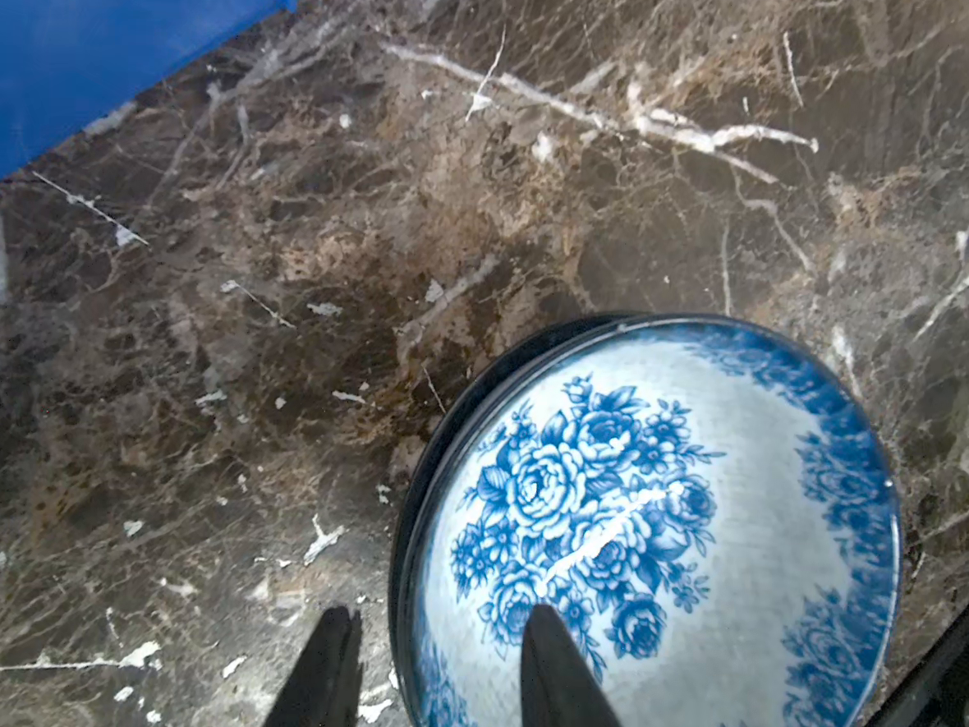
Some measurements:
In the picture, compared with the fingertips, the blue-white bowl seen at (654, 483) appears higher.
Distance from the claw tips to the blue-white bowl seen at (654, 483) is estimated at 9 centimeters.
